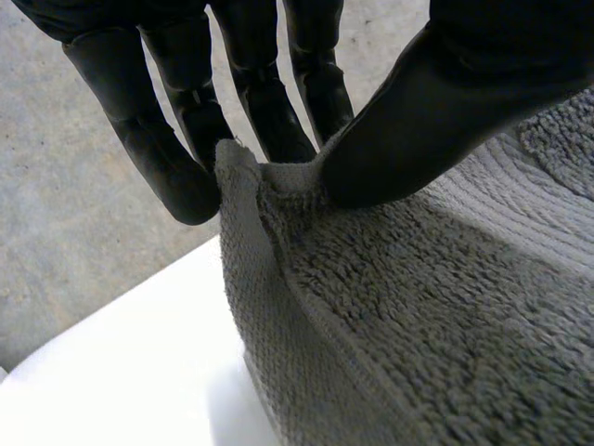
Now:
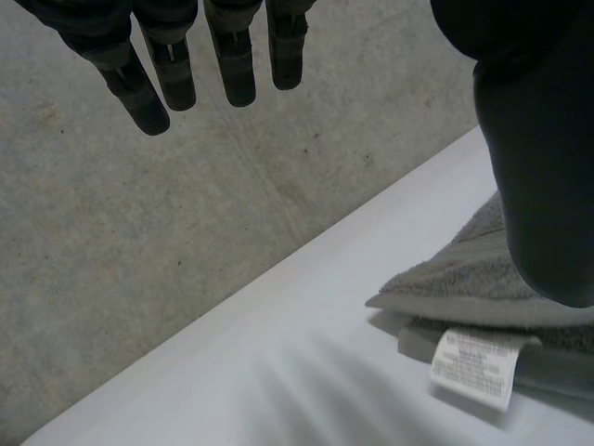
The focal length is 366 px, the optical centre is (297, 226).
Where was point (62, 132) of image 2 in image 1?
out of view
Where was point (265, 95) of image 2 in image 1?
out of view
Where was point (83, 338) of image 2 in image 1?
[91, 245]
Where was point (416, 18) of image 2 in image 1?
out of view
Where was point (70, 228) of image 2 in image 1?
[71, 108]
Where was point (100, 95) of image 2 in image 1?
out of view
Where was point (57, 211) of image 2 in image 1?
[53, 85]
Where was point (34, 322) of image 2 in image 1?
[31, 222]
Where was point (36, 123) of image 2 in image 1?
out of view
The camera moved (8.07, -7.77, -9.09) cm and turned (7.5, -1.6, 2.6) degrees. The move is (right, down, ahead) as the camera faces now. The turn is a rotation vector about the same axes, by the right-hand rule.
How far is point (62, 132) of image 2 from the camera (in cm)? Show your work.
Match in image 1: out of view, so can't triangulate
Depth by eye ≈ 56.7 cm
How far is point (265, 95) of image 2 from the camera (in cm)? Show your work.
Match in image 1: out of view, so can't triangulate
Depth by eye ≈ 67.8 cm
